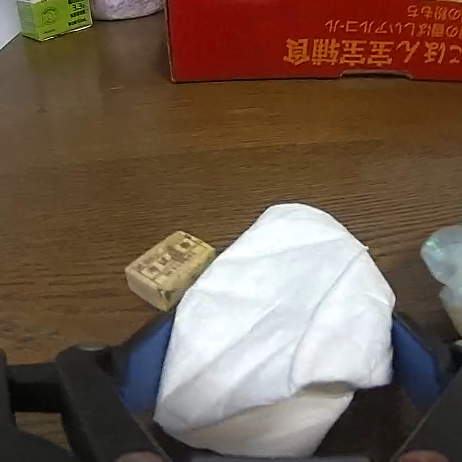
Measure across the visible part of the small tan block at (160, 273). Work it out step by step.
Real size: about 3.3 cm
Opposite edges: (140, 298), (192, 236)
Size in pixels = sqrt((192 - 140)^2 + (298 - 236)^2) = 81 px
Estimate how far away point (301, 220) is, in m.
0.168
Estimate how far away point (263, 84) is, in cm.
36.3
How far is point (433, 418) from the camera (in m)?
0.072
